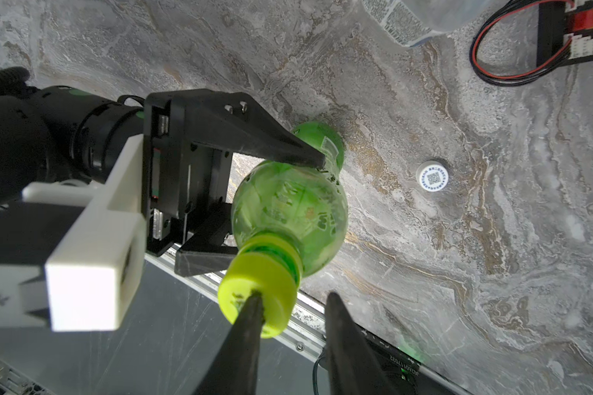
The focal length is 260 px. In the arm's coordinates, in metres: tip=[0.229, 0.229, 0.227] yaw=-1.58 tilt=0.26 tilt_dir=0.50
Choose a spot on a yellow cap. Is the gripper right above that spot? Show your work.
Yellow cap: pixel (256, 273)
Where the gripper would land: (298, 304)
Error right in the picture ≈ -0.015 m
Error up in the picture ≈ 0.012 m
Picture right, in the arm's axes = (cos(yaw), sin(yaw)) = (cos(-1.58), sin(-1.58)) = (-0.009, -1.000)
Picture up, in the arm's axes = (-sin(yaw), cos(yaw)) = (1.000, -0.009)
Move = error right × picture right + error up × picture up = -0.015 × (-0.009, -1.000) + 0.012 × (1.000, -0.009) = (0.012, 0.015) m
Goal = tip + move = (0.229, 0.229) + (0.012, 0.015) = (0.241, 0.244) m
Distance to move = √(0.012² + 0.015²) = 0.019 m
Lined up (within 0.02 m)? 0.019 < 0.02, so yes
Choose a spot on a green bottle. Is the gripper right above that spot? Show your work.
Green bottle: pixel (290, 207)
Where the gripper would land: (298, 304)
Error right in the picture ≈ -0.009 m
Error up in the picture ≈ 0.020 m
Picture right, in the arm's axes = (cos(yaw), sin(yaw)) = (cos(-1.58), sin(-1.58)) = (-0.009, -1.000)
Picture up, in the arm's axes = (-sin(yaw), cos(yaw)) = (1.000, -0.009)
Move = error right × picture right + error up × picture up = -0.009 × (-0.009, -1.000) + 0.020 × (1.000, -0.009) = (0.020, 0.009) m
Goal = tip + move = (0.229, 0.229) + (0.020, 0.009) = (0.249, 0.238) m
Distance to move = √(0.020² + 0.009²) = 0.022 m
Lined up (within 0.02 m)? 0.022 ≥ 0.02, so no
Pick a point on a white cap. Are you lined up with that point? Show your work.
White cap: pixel (432, 176)
Where the gripper would land: (298, 304)
Error right in the picture ≈ 0.120 m
Error up in the picture ≈ -0.009 m, after correcting for the viewing angle (in raw pixels, the point is above the landing spot)
Picture right, in the arm's axes = (cos(yaw), sin(yaw)) = (cos(-1.58), sin(-1.58)) = (-0.009, -1.000)
Picture up, in the arm's axes = (-sin(yaw), cos(yaw)) = (1.000, -0.009)
Move = error right × picture right + error up × picture up = 0.120 × (-0.009, -1.000) + (-0.009) × (1.000, -0.009) = (-0.010, -0.120) m
Goal = tip + move = (0.229, 0.229) + (-0.010, -0.120) = (0.219, 0.109) m
Distance to move = √((-0.010)² + (-0.120)²) = 0.120 m
Lined up (within 0.02 m)? 0.120 ≥ 0.02, so no
